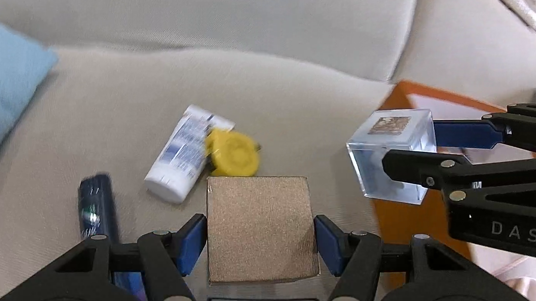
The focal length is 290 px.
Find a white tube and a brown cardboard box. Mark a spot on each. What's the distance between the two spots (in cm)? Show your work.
White tube: pixel (184, 161), depth ≈ 26.1 cm
Brown cardboard box: pixel (261, 228), depth ≈ 13.1 cm
Difference across the image ≈ 8.0 cm
Depth difference = 26.1 − 13.1 = 13.0 cm
Straight-line distance = √(difference across the image² + depth difference²) = √(8.0² + 13.0²) = 15.3 cm
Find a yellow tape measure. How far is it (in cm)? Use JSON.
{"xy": [234, 153], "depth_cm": 27.4}
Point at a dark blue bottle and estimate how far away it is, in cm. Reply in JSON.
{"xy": [95, 207], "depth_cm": 20.4}
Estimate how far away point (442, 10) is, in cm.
45.0
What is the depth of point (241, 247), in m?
0.13
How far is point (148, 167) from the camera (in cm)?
27.1
